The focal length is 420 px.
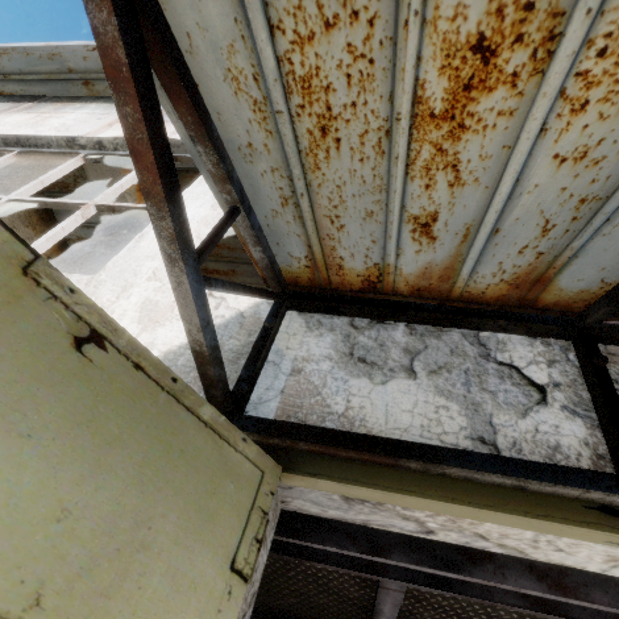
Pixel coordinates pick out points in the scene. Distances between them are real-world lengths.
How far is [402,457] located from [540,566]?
2.62 ft

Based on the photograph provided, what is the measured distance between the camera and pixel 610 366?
6.17 ft

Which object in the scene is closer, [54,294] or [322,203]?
[54,294]

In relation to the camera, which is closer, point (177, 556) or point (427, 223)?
point (177, 556)

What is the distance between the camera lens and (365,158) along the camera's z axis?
1.29 meters

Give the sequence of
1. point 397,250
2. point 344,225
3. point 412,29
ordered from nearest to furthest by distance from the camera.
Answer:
point 412,29
point 344,225
point 397,250

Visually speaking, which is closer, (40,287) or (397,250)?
(40,287)

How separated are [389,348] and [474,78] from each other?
125 centimetres

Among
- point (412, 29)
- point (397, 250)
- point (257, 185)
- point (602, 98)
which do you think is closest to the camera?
point (412, 29)

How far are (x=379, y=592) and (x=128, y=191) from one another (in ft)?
17.9

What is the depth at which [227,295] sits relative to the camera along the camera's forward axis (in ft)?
7.97

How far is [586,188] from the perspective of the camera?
1.25m

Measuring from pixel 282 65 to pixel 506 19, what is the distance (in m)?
0.48

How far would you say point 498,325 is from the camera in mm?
2061

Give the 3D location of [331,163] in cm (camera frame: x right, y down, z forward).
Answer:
(7, -44, 134)

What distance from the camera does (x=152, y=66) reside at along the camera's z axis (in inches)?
41.1

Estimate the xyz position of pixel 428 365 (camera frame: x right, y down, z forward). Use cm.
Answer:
(55, 26, 193)

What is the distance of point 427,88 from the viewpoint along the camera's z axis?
41.0 inches

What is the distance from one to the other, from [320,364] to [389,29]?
1.33 meters

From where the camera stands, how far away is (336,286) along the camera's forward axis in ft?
7.15

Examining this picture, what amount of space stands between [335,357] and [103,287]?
1.51 m

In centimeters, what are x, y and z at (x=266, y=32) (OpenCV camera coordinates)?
(-9, -60, 98)

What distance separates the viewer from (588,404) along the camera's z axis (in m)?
1.71
